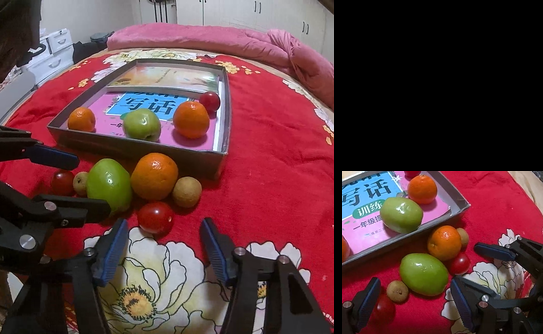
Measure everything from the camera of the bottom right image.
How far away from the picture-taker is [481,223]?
194 mm

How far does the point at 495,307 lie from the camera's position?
0.101m

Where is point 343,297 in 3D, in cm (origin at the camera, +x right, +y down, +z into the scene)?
(-10.4, 5.2, 9.6)

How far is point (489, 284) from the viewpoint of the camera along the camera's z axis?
0.165 metres

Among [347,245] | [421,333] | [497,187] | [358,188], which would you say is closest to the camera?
[347,245]

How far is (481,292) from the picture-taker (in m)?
0.121

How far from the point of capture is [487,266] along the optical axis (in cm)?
17.3

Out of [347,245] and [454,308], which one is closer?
[347,245]

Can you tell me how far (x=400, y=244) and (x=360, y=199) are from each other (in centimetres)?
9.9

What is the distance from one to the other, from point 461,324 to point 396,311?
0.081 metres

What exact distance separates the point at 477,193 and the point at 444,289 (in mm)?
196

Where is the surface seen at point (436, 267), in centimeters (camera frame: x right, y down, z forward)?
(-0.6, 1.5, 12.3)

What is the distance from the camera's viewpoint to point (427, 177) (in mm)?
142

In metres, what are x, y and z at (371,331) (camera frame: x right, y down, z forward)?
(-0.071, 0.089, 0.098)

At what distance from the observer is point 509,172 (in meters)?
0.361

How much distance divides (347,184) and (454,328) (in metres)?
0.265

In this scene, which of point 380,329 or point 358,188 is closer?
point 380,329

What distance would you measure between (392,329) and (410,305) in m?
0.035

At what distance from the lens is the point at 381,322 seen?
4.23 inches

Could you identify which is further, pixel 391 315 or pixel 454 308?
pixel 454 308

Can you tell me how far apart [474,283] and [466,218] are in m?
0.104

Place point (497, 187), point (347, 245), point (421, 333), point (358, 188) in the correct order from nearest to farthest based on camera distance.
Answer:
point (347, 245)
point (421, 333)
point (358, 188)
point (497, 187)

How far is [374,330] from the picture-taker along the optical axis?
3.95 inches
